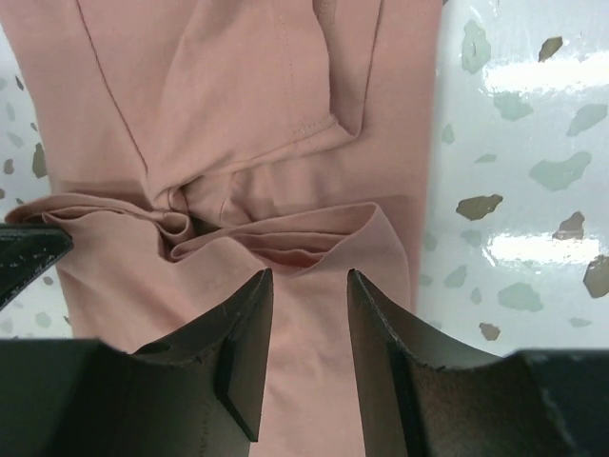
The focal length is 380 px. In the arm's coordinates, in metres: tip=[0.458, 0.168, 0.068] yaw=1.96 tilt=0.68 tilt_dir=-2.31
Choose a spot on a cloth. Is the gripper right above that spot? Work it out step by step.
Cloth: pixel (229, 138)
Where the gripper would land: (329, 257)
Offset right in the picture ~ -0.052 m
Offset up in the picture ~ 0.054 m
Picture right, in the arm's axes = (cos(yaw), sin(yaw)) = (cos(1.96), sin(1.96)) = (-0.379, 0.925)
Picture up, in the arm's axes = (-sin(yaw), cos(yaw)) = (-0.925, -0.379)
Move = offset right * picture right + offset up * picture up = -0.052 * (-0.379, 0.925) + 0.054 * (-0.925, -0.379) = (-0.030, -0.069) m
Target = tip + move = (0.458, 0.168) + (-0.030, -0.069) = (0.428, 0.099) m
Length of the move = sqrt((-0.030)**2 + (-0.069)**2) = 0.075 m
Lined up (within 0.02 m)? 0.075 >= 0.02, so no
